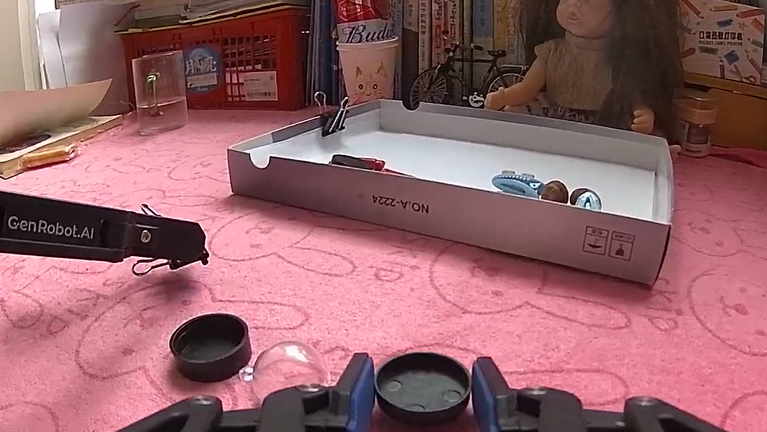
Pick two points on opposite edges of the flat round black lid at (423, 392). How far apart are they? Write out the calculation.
Physical span ~ 2.5 cm
Edges: (423, 352), (423, 426)
Span in pixels = 426 - 352 = 74 px
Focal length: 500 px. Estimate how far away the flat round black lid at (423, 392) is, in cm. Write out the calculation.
Distance from the camera = focal length * physical span / span in pixels = 500 * 2.5 / 74 = 16.9 cm
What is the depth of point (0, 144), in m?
0.50
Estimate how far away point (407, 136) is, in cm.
51.1
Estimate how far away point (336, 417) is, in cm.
9.6
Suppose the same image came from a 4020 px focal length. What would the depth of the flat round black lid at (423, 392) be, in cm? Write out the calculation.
Distance from the camera = focal length * physical span / span in pixels = 4020 * 2.5 / 74 = 135.8 cm
